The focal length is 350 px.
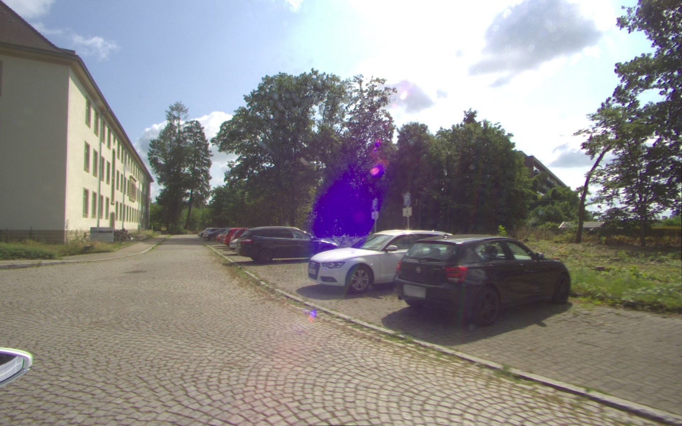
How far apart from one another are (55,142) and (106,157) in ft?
38.8

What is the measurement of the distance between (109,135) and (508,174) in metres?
47.2

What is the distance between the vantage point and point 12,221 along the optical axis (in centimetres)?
2197

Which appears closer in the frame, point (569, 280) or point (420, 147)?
point (569, 280)

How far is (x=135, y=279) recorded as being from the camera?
32.6ft

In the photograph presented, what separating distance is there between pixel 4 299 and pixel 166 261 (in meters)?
8.26

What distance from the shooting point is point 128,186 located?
4772cm

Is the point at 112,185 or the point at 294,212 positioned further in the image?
the point at 294,212

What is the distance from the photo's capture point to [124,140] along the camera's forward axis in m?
43.7

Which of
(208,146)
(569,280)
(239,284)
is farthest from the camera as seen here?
(208,146)

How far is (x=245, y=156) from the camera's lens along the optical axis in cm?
4800

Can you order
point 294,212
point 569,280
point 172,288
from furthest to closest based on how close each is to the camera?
1. point 294,212
2. point 172,288
3. point 569,280

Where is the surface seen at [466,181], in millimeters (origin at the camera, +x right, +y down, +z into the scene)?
(16755, -4964, 46786)

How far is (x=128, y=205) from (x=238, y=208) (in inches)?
608

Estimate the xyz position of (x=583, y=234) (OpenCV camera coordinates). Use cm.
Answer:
(2474, 150, 3565)

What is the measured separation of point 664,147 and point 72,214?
52452 millimetres

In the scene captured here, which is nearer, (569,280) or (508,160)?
(569,280)

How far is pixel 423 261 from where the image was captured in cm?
603

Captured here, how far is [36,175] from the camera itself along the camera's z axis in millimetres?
22493

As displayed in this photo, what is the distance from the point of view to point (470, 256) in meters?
5.66

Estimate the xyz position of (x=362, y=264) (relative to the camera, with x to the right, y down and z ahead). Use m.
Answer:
(0.54, 1.09, 8.83)

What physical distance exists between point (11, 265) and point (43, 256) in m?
2.73

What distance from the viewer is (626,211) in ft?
102
